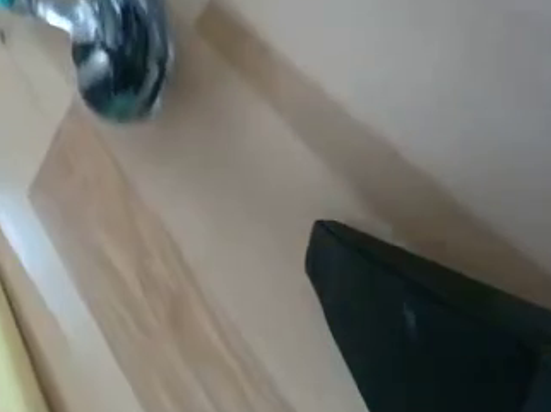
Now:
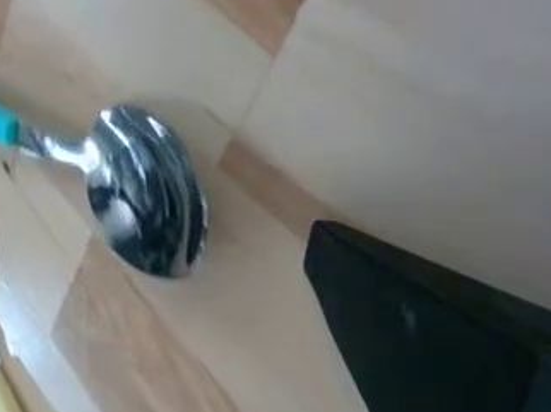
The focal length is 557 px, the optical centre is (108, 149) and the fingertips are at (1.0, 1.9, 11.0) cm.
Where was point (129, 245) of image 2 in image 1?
[100, 86]
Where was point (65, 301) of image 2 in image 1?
[43, 162]
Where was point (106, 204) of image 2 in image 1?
[86, 57]
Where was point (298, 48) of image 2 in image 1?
out of view
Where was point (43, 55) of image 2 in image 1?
out of view
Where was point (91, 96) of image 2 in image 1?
out of view
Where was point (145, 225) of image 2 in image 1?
[114, 71]
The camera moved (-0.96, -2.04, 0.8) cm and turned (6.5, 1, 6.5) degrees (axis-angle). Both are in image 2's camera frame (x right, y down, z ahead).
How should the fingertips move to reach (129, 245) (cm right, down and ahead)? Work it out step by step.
Match in image 1: (100, 86)
Lens distortion: small
Corrected for the turn = (100, 86) rotated by (-6.5, -1, -6.5) degrees = (87, 151)
Disparity in y = 151 − 245 = -94 px
Pixels from centre = 151 − 149 = 2 px
Depth = (focal length × move down − pixels from centre × move ahead) / disparity = (557 × (-2.04) − 2 × 0.8) / (-94) = (-1136.28 − 1.6) / (-94) = -1137.88 / (-94) = 12.1 cm
Right of the camera = (x − centre x) × depth / focal length = (129 − 108) × 12.1 / 557 = 0.5 cm
Down from the camera = (y − centre y) × depth / focal length = (245 − 149) × 12.1 / 557 = 2.1 cm
From the fingertips = (right, down, depth) − fingertips = (0.5, 2.1, 12.1) − (1.0, 1.9, 11.0) = (-0.5, 0.2, 1.1) cm
Between the fingers? maybe
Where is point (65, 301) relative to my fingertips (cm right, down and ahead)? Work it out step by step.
Match in image 1: (43, 162)
Lens distortion: small
Corrected for the turn = (43, 162) rotated by (-6.5, -1, -6.5) degrees = (38, 234)
Disparity in y = 234 − 301 = -67 px
Pixels from centre = 234 − 149 = 85 px
Depth = (focal length × move down − pixels from centre × move ahead) / disparity = (557 × (-2.04) − 85 × 0.8) / (-67) = (-1136.28 − 68) / (-67) = -1204.28 / (-67) = 18.0 cm
Right of the camera = (x − centre x) × depth / focal length = (65 − 108) × 18.0 / 557 = -1.4 cm
Down from the camera = (y − centre y) × depth / focal length = (301 − 149) × 18.0 / 557 = 4.9 cm
From the fingertips = (right, down, depth) − fingertips = (-1.4, 4.9, 18.0) − (1.0, 1.9, 11.0) = (-2.4, 3.0, 7.0) cm
Between the fingers? no
